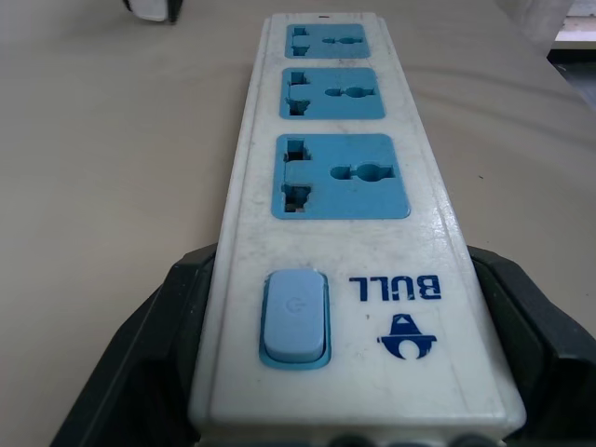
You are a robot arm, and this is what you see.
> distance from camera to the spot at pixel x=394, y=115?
112 mm.
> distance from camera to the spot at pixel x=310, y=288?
69 mm.
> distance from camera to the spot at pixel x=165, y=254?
117 mm.
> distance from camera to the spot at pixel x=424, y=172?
95 mm.
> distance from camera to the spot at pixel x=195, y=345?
67 mm.
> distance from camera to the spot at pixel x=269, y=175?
95 mm.
